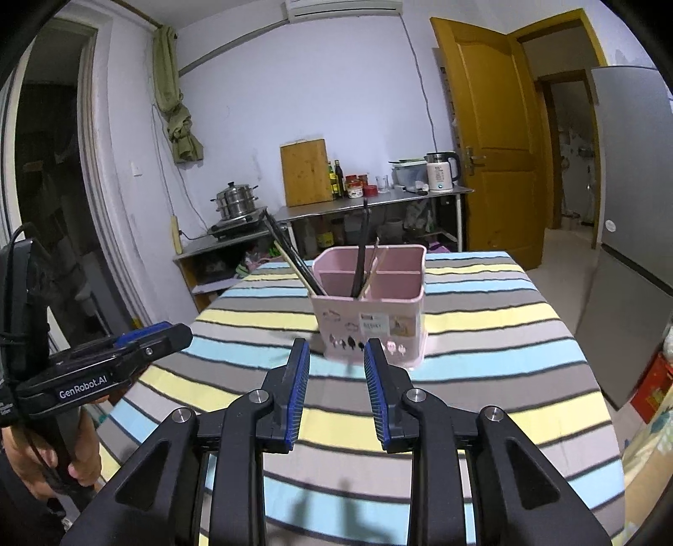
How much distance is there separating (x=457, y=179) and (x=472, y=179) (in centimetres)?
18.7

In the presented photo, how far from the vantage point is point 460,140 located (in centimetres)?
130.7

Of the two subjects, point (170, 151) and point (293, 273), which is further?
point (170, 151)

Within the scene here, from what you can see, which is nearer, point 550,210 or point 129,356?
point 129,356

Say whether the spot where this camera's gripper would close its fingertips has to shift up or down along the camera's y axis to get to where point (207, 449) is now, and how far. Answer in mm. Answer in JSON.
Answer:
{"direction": "down", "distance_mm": 17}

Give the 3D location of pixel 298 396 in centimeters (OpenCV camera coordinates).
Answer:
(-1.3, 4.0, 8.4)

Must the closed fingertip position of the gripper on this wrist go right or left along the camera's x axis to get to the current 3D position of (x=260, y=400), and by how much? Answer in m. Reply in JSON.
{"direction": "left", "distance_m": 0.025}

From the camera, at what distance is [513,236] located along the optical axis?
1570mm

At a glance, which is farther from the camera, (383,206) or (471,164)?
(383,206)

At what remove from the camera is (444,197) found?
1.606 metres

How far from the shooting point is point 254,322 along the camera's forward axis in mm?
492

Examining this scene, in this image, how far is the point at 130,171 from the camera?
0.955 m

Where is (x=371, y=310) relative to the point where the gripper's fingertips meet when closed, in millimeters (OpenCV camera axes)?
(41, -4, 170)

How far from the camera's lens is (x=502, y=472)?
4.2cm

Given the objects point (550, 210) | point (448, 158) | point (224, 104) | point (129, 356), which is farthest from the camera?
point (550, 210)

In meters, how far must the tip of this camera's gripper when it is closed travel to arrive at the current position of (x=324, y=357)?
0.256

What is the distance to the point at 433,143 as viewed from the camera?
1592 millimetres

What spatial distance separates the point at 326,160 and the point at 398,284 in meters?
1.488

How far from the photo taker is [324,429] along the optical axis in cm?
26.3

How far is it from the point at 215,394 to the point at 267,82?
1.877 metres

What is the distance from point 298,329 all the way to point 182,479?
0.405 m

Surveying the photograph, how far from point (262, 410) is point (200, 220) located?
77.35 inches

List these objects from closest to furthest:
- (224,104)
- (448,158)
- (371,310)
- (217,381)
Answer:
(371,310), (217,381), (448,158), (224,104)

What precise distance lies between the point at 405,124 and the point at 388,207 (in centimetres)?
63.9

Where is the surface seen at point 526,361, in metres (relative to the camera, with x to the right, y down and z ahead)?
(0.252, 0.105, 0.259)

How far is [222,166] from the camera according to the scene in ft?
5.186

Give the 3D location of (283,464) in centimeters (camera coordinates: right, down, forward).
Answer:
(-5.6, 19.7, 22.5)
